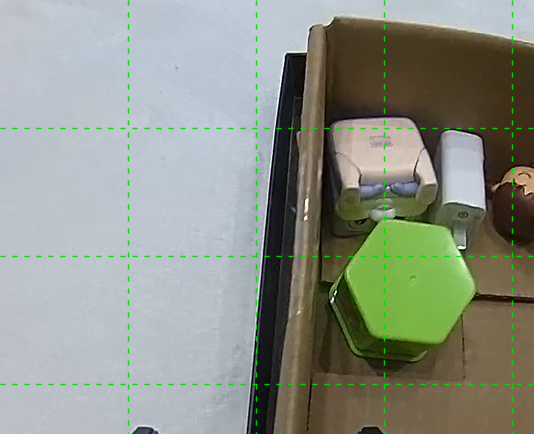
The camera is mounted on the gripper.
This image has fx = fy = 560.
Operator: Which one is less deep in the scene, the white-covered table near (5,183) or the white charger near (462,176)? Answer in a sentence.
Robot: The white charger is the nearer one.
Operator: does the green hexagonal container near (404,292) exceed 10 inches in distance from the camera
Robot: no
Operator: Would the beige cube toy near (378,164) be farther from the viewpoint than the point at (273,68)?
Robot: no
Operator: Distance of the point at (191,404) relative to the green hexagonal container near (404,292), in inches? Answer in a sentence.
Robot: It comes to 4.3 inches.
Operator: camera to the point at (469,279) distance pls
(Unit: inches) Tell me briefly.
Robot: Approximately 7.9 inches.
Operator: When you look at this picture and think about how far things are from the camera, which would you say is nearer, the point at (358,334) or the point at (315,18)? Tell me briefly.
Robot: Should be the point at (358,334).
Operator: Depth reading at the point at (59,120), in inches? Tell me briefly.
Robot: Roughly 13.7 inches.
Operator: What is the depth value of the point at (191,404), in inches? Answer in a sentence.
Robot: It's about 9.4 inches away.
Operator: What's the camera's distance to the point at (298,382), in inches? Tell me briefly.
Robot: About 5.7 inches.
